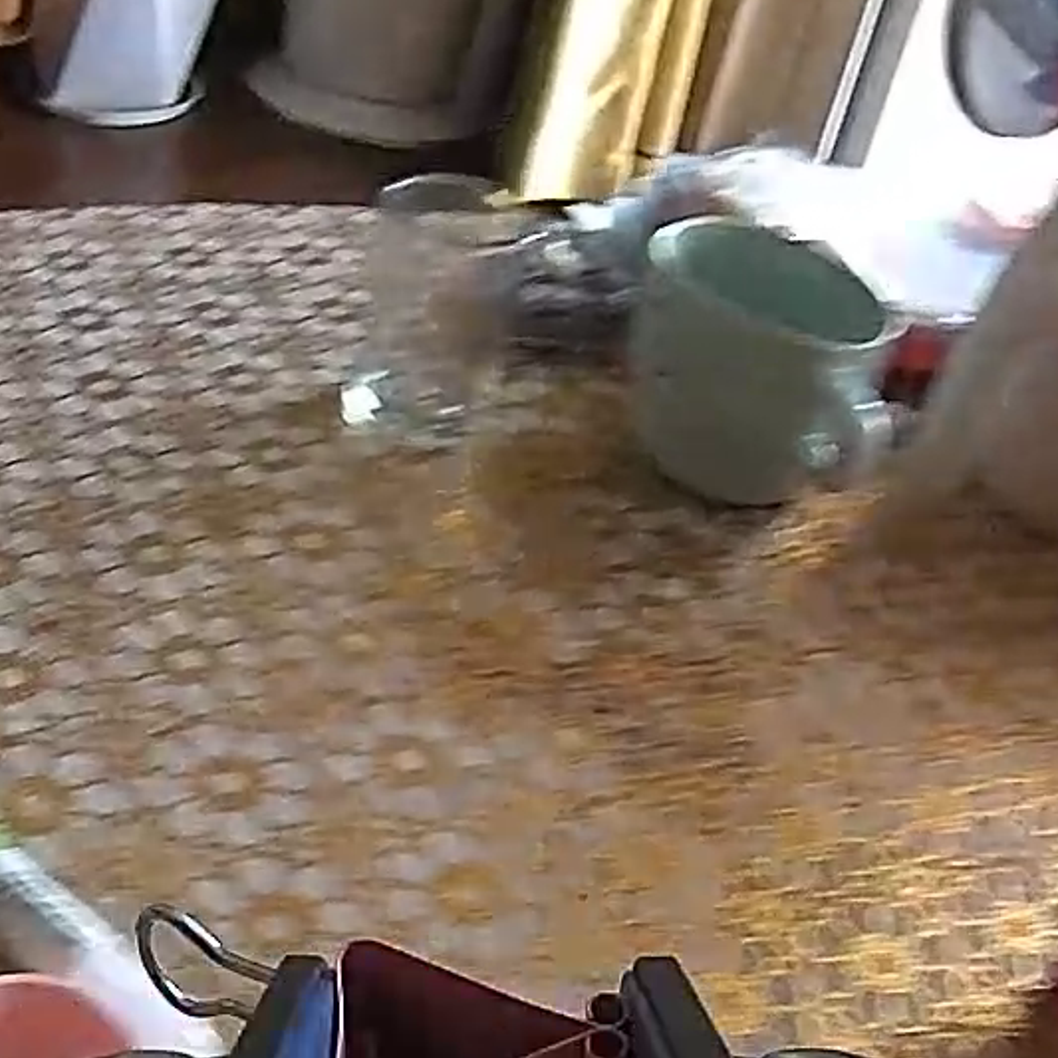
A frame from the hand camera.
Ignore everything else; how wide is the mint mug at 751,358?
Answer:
8.4 cm
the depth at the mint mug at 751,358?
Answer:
46.3 cm
